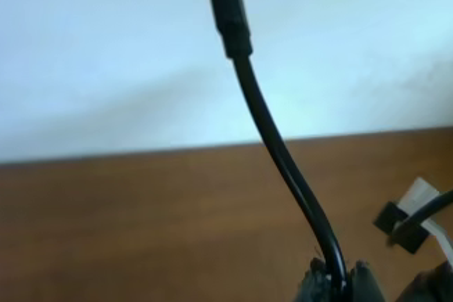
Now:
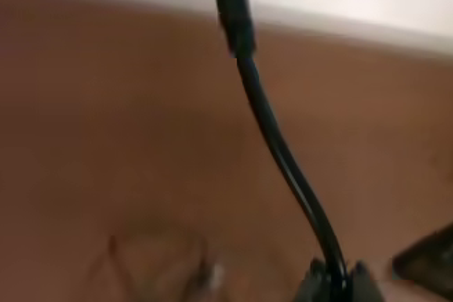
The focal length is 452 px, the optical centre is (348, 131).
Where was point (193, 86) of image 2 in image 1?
[106, 239]
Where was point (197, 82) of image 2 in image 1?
[110, 234]
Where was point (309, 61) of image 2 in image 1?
[222, 184]
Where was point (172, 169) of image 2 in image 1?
out of view
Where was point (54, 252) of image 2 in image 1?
out of view
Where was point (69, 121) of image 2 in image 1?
out of view
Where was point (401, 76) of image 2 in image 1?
[314, 175]
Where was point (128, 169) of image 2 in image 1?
out of view
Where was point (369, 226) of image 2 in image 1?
out of view
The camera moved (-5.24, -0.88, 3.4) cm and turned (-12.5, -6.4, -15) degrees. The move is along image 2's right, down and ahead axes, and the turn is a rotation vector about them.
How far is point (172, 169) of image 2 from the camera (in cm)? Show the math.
Same point in image 1: out of view, so can't triangulate
Depth ~ 51.7 cm
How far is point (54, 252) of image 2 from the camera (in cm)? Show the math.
Same point in image 1: out of view, so can't triangulate
Depth ~ 44.0 cm
